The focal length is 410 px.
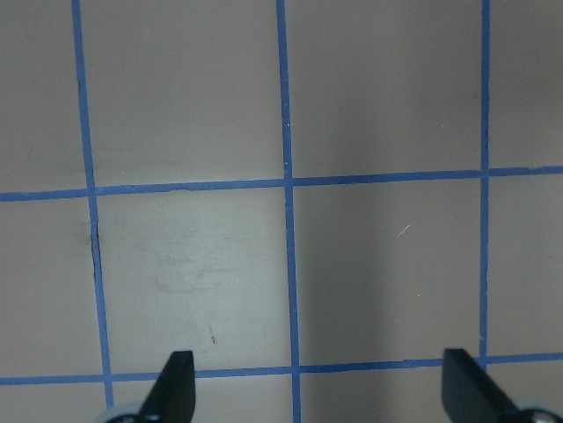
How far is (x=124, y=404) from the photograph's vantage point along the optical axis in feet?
1.724

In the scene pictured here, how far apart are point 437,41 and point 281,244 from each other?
1.010 ft

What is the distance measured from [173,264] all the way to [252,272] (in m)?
0.099

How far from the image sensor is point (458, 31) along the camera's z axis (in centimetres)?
48.5

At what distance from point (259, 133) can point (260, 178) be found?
0.179ft

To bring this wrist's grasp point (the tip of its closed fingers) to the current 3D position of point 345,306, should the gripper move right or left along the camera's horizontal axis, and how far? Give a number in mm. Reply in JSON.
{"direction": "right", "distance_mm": 64}

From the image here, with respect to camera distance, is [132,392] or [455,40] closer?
[455,40]

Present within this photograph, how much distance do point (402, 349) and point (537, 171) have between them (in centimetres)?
27.8

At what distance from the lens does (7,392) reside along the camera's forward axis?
523 millimetres

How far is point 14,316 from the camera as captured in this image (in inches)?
20.21

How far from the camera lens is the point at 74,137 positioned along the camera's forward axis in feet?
1.619

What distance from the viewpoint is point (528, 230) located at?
1.667 feet

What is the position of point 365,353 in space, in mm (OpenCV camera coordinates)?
(103, 183, 521)

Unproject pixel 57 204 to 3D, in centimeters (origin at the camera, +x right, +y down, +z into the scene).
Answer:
(-28.1, -0.7, 50.1)

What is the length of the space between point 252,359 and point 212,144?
0.910 feet

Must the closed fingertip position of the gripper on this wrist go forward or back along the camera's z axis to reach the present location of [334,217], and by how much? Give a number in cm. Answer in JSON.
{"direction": "forward", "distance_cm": 34.5}

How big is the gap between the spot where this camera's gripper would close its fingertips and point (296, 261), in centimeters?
34.9

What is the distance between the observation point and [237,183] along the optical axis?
50.0 centimetres

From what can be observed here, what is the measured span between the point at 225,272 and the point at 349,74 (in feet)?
0.939

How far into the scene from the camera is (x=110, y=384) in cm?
52.3

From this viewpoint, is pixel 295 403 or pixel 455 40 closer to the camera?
pixel 455 40

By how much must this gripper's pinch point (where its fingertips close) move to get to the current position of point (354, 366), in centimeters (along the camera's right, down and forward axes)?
(7.7, 14.1, 36.2)

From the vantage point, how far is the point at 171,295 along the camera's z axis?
51.3 centimetres

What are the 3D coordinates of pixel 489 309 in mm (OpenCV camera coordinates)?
(260, 126, 517)
